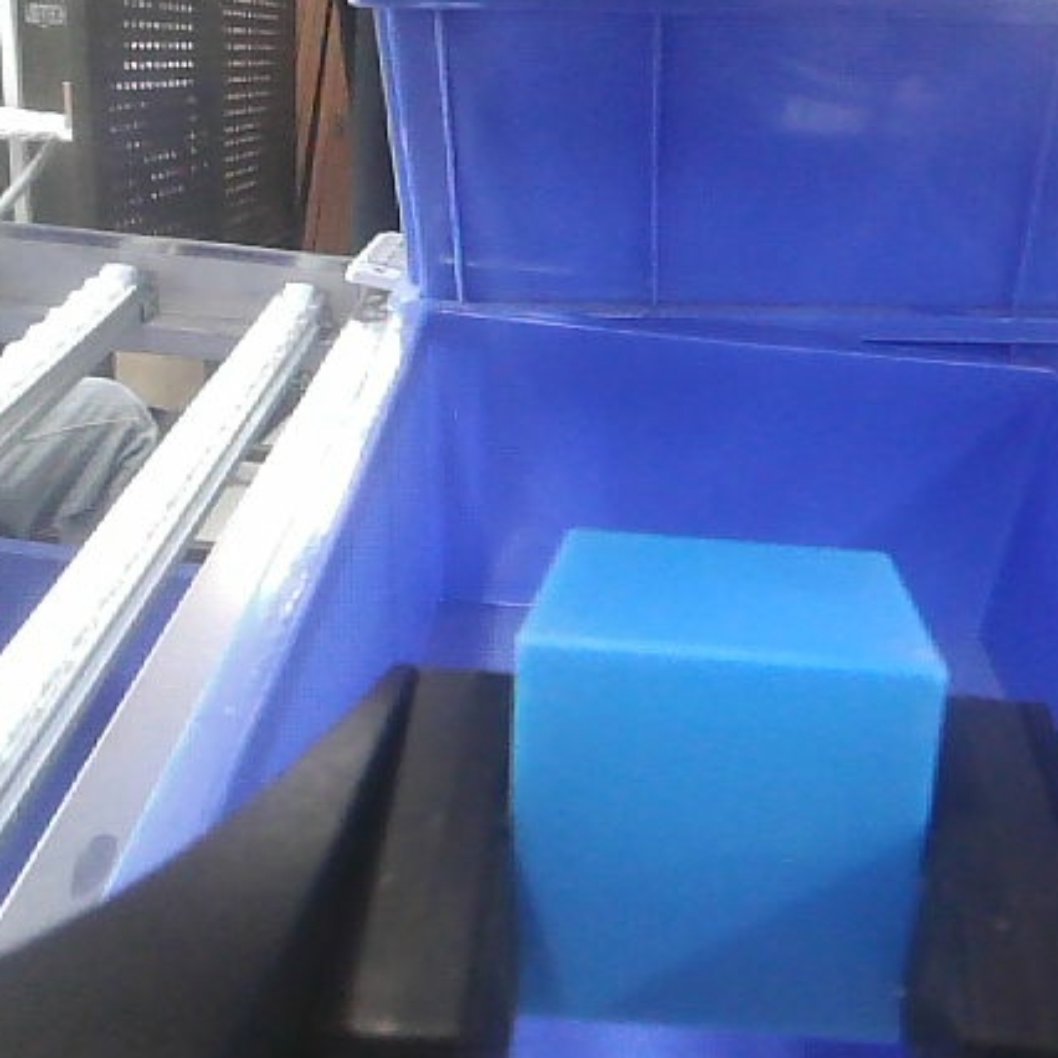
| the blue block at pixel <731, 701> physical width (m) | 0.033 |
